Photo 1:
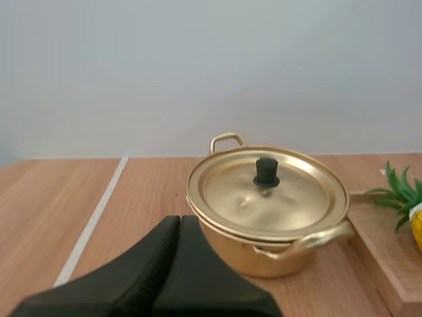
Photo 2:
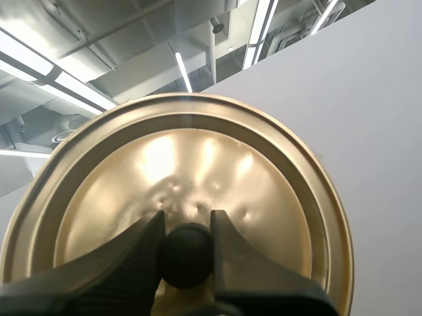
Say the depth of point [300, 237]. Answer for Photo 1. around 21.5 cm
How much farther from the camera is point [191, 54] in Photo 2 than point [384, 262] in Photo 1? 310.0 cm
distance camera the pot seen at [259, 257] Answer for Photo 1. around 24.6 cm
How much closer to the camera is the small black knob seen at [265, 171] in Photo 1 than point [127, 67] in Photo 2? 267.5 cm
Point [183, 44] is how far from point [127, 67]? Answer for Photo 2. around 70.0 cm
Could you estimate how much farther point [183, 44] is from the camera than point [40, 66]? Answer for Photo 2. around 133.1 cm
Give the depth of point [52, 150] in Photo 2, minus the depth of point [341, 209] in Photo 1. 336.3 cm
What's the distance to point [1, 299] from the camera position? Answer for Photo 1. around 25.9 cm
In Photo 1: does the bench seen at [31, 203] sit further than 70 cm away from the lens nope
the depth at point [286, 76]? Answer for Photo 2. around 37.5 cm
